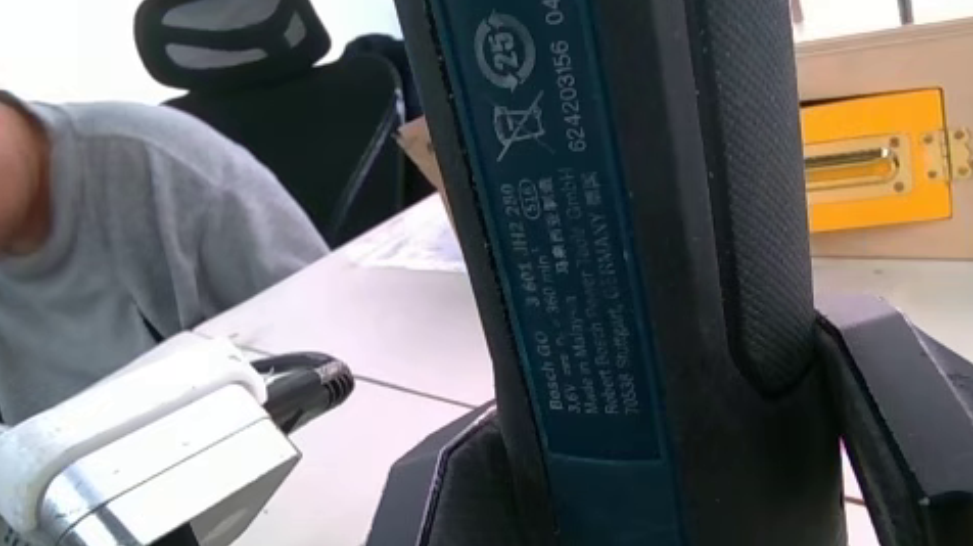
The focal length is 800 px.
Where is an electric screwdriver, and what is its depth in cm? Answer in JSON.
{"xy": [593, 5], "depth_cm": 5.9}
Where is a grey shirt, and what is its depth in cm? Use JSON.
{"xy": [176, 228], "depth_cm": 84.2}
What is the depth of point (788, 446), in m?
0.077
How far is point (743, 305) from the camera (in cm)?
7.0
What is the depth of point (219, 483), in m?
0.121
